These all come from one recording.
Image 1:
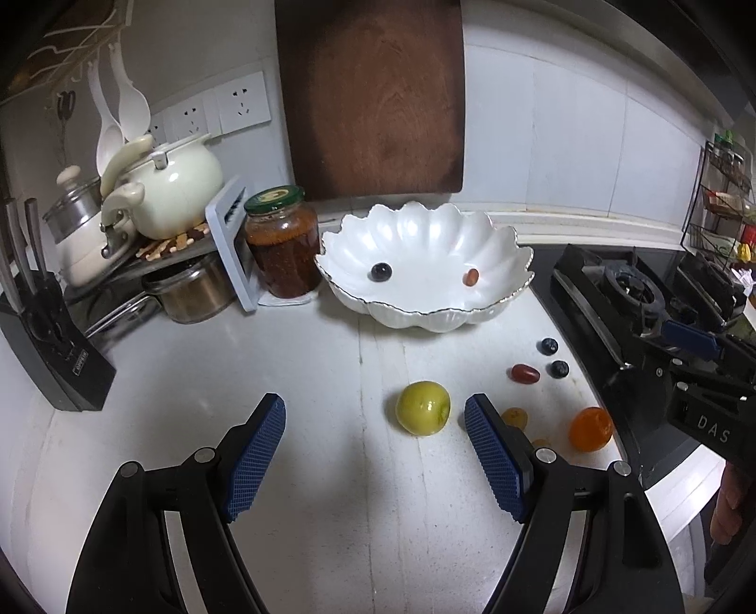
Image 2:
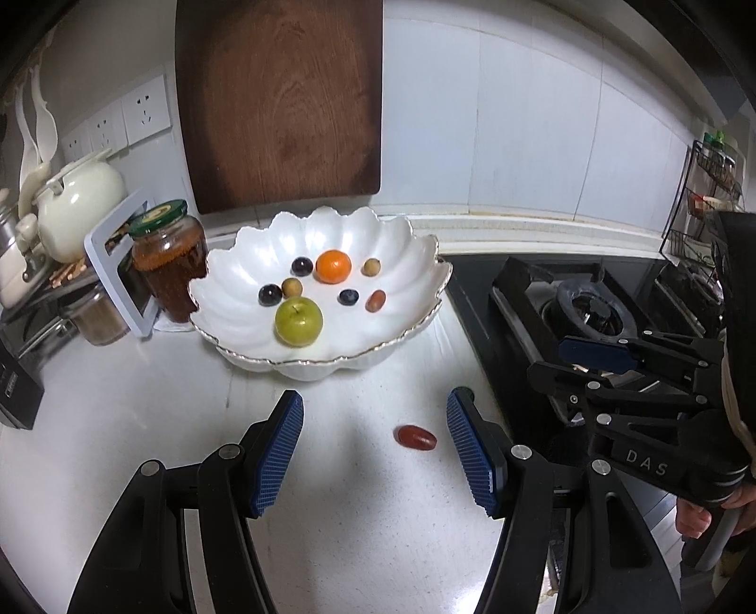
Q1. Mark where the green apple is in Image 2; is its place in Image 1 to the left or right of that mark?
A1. right

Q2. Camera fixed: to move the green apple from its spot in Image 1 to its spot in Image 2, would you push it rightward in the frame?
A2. no

